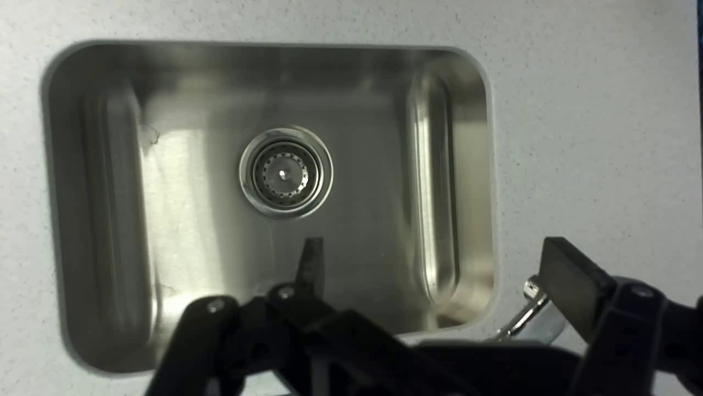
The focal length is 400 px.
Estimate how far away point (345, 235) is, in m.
0.52
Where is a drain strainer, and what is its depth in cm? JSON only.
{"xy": [286, 163], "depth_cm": 51.6}
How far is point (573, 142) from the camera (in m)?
0.41
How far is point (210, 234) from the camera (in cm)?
48.6
